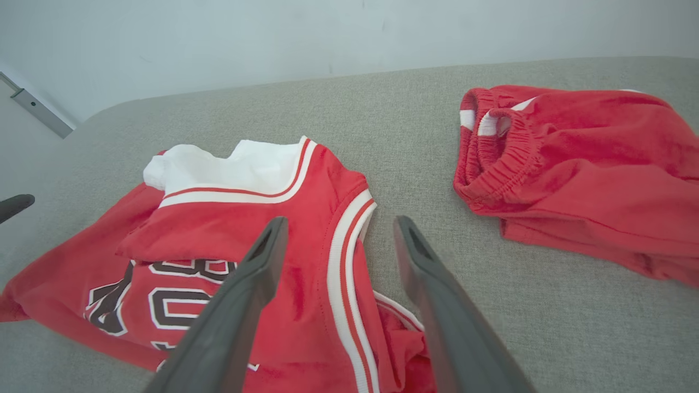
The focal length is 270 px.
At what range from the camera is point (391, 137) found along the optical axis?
0.868ft

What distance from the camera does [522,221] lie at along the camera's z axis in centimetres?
16.9

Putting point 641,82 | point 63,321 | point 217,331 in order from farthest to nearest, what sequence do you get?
point 641,82 → point 63,321 → point 217,331

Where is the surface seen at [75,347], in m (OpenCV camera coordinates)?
(-0.237, 0.132, 0.216)

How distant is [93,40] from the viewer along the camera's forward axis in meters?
0.589

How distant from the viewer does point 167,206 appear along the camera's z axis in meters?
0.182

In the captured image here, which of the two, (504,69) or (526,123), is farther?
(504,69)

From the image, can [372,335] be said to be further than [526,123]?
No

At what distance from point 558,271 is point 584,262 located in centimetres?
1.8

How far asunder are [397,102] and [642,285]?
0.252 m

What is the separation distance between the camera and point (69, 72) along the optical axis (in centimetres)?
68.4

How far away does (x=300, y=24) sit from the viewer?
1.600ft

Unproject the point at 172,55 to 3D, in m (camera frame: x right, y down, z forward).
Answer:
(-0.399, -0.314, 0.588)

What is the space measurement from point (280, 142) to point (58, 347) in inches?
10.91

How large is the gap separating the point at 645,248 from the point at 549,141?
0.082 m

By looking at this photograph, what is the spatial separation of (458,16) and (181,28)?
1.756 ft

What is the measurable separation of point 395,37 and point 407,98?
0.787ft

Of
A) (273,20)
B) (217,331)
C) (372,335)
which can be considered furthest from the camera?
(273,20)

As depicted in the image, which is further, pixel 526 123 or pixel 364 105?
pixel 364 105

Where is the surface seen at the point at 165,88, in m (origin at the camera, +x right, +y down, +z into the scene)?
(-0.472, -0.272, 0.673)

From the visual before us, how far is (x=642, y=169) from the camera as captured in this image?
0.160 meters

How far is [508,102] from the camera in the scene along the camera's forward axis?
0.213 meters

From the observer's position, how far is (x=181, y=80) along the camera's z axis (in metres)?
0.640
